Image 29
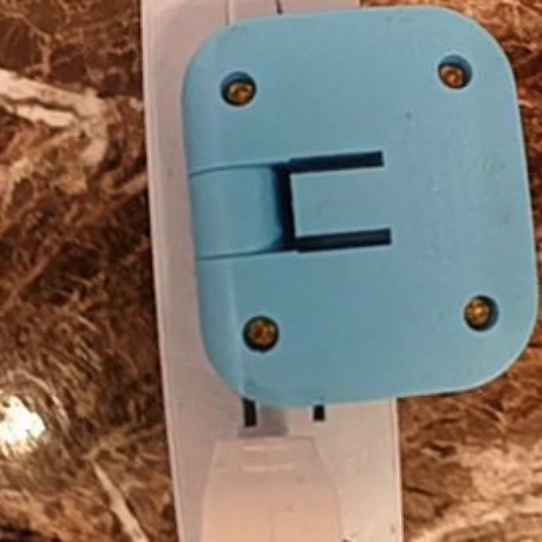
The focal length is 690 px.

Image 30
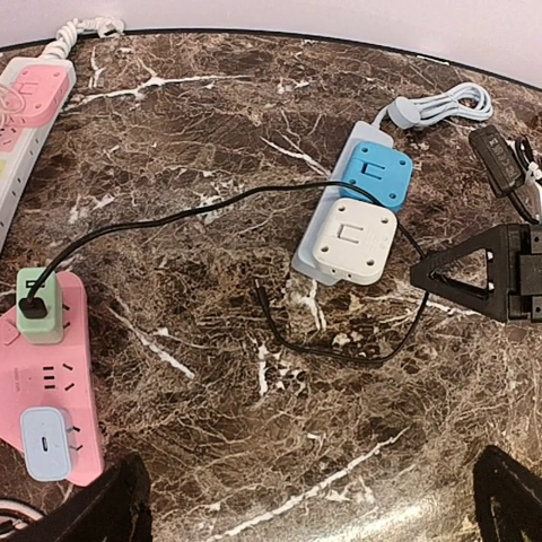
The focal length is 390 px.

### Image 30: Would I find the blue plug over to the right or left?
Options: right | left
right

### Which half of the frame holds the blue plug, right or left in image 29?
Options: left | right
right

